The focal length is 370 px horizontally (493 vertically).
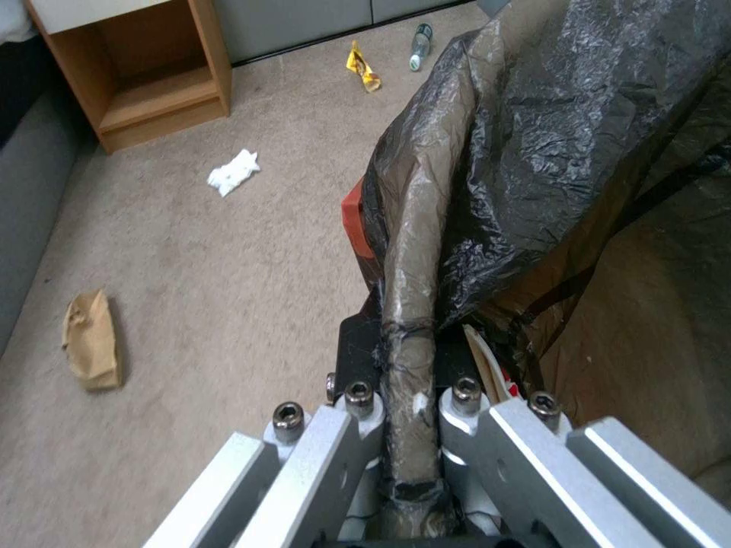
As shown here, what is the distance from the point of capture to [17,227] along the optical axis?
789mm

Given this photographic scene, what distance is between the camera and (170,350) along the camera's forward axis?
2.209ft

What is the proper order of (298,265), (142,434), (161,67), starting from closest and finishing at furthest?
1. (142,434)
2. (298,265)
3. (161,67)

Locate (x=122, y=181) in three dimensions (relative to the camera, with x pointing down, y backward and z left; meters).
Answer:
(-0.188, -0.976, 0.639)

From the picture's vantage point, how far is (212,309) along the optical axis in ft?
2.331

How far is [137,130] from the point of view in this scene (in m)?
1.069

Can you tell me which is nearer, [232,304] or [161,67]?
[232,304]

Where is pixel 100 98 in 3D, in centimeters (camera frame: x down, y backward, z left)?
(-38.2, -105.5, 75.7)

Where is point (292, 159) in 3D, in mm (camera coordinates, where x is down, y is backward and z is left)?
(-220, -934, 180)

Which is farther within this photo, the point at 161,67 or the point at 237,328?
the point at 161,67

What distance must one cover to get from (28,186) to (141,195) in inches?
8.85

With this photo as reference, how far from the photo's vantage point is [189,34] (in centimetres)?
116.6

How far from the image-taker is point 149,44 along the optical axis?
115.0 centimetres

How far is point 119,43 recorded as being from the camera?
1.129 meters

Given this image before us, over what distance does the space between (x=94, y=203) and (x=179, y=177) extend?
0.704 feet

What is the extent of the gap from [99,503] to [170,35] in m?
1.041

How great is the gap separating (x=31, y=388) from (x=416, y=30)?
1242 millimetres

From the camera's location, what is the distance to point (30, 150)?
865mm

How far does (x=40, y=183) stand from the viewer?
0.880 metres

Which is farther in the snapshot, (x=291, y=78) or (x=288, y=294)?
(x=291, y=78)

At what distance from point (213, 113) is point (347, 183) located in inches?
20.80

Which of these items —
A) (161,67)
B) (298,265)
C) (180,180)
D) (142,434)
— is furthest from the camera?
(161,67)

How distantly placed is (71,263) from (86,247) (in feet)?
0.130
